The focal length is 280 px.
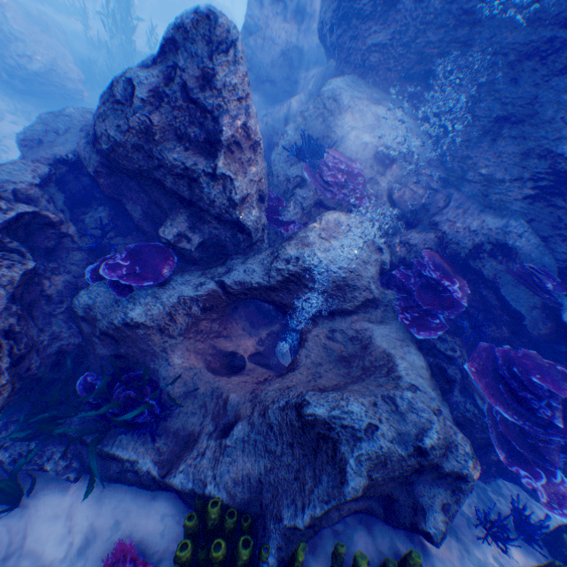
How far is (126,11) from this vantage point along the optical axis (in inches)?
595

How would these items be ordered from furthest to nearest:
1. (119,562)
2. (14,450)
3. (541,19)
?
(541,19) > (14,450) > (119,562)

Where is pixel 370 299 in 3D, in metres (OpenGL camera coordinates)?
(1.49, -0.27, -4.85)

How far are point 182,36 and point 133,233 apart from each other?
11.1 ft

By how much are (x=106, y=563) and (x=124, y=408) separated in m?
1.65

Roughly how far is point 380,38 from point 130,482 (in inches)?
363

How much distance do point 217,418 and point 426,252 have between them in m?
4.40

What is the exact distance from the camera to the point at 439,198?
5.97 meters

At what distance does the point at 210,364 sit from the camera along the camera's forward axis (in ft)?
16.5

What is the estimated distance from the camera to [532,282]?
472 cm

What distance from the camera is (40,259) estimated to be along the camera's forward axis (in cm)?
455

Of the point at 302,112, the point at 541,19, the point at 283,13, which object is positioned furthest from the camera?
the point at 283,13

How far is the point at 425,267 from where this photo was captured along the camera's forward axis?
5.02m

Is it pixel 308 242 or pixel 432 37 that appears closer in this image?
pixel 308 242

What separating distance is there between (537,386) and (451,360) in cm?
109

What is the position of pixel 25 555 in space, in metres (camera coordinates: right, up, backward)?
(-3.26, -3.43, -3.57)

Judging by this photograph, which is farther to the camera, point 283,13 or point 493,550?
point 283,13

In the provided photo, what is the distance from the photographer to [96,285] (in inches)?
178

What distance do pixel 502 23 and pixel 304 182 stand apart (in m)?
4.12

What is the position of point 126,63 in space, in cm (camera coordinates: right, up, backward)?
(-924, 1293, -1666)

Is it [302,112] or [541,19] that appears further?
[302,112]

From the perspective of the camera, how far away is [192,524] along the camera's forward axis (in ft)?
10.3

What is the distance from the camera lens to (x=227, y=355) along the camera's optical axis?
210 inches
